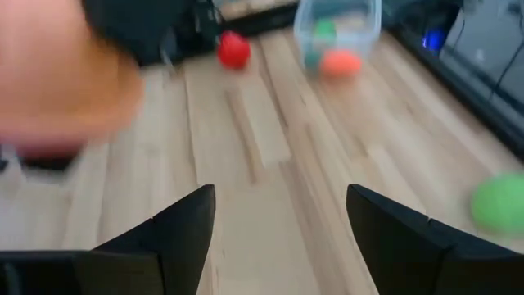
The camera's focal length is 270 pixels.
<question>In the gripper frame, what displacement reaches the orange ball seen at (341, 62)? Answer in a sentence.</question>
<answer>You'd move 11.5 cm to the right, 3.8 cm up and 33.9 cm forward.</answer>
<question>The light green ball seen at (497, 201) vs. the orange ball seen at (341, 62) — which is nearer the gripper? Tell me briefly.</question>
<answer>Should be the light green ball.</answer>
